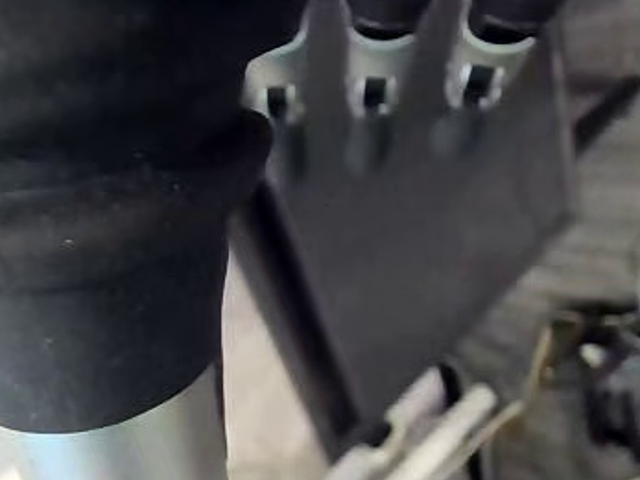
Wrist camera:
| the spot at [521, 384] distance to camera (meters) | 1.133 |
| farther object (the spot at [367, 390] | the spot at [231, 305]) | spot at [367, 390] |
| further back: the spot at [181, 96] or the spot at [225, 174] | spot at [225, 174] |
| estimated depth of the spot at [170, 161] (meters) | 0.068 |
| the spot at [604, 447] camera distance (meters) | 1.039 |
